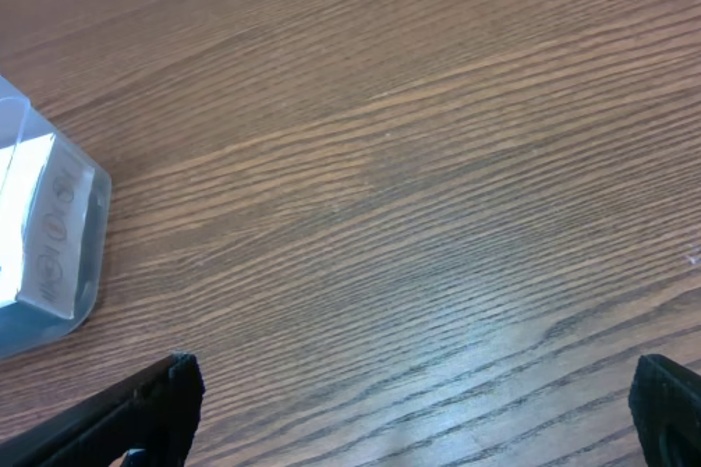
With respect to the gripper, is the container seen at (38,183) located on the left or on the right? left
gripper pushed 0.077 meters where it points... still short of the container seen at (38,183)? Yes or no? yes
